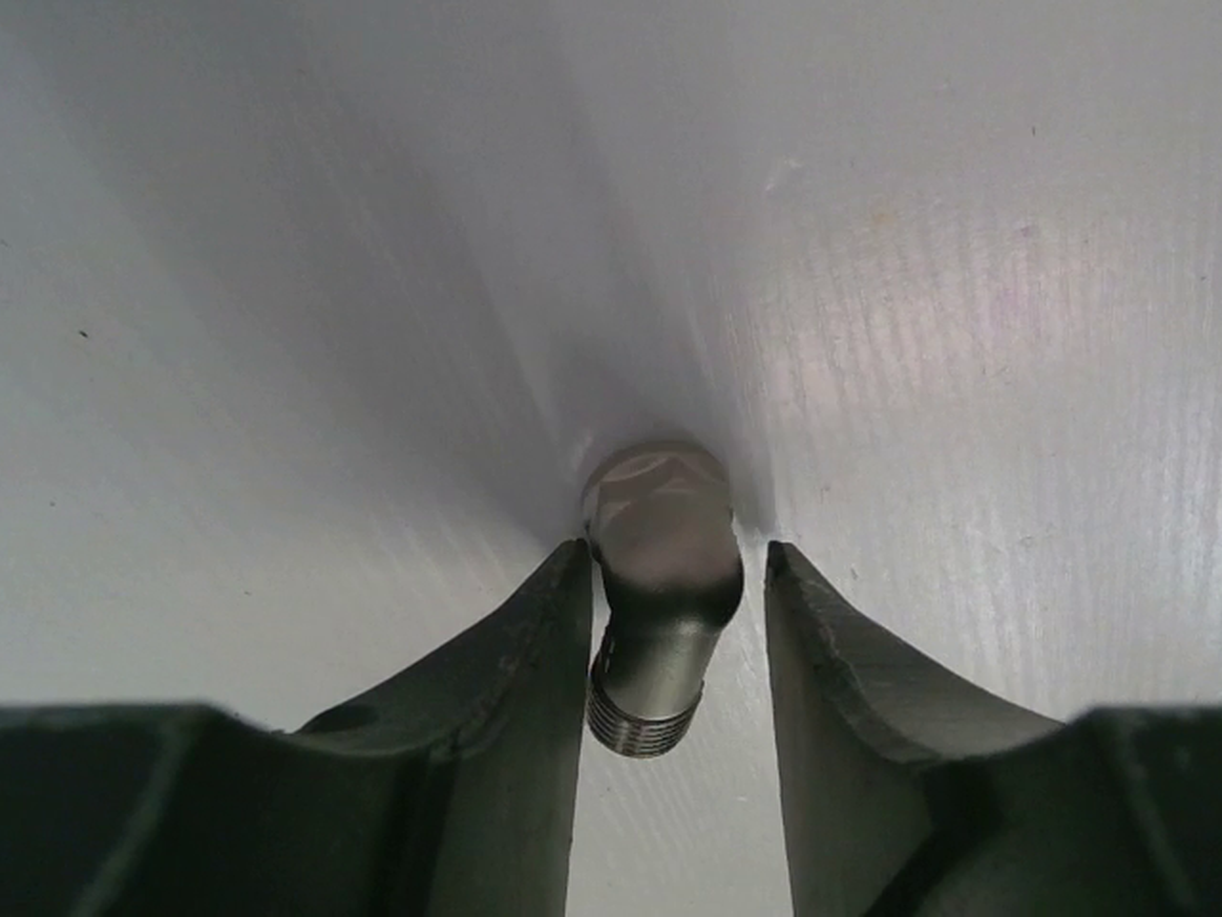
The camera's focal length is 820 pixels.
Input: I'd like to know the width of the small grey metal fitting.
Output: 2.1 cm
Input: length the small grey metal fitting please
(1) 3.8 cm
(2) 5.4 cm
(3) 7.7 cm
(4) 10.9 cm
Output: 2
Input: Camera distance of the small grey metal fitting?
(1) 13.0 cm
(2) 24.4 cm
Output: 1
